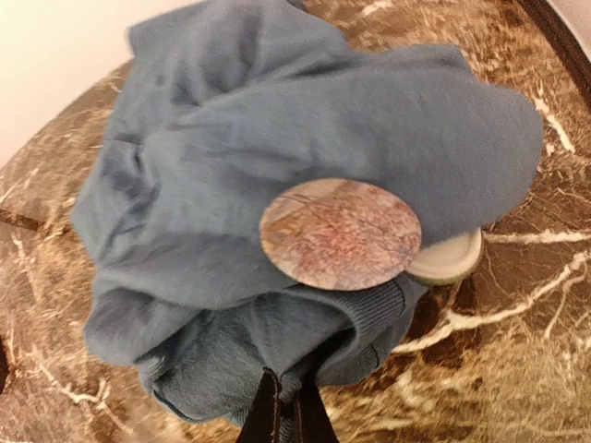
- pixel (342, 105) z-depth: 15.9 centimetres
- depth to pixel (153, 15): 26.7 centimetres
- pixel (151, 89) z distance from camera: 25.4 centimetres
- estimated depth of pixel (522, 410): 10.8 centimetres
- camera-to-pixel (350, 389) distance: 14.6 centimetres
- viewer distance to pixel (498, 367): 12.1 centimetres
